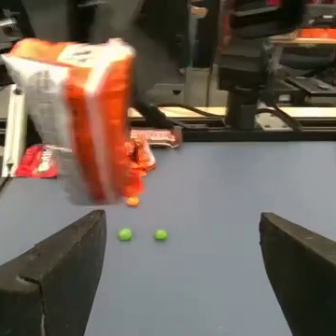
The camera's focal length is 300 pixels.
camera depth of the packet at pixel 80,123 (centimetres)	7.2
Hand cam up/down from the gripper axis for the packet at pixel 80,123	up
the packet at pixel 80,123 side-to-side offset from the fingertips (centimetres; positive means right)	-2.8
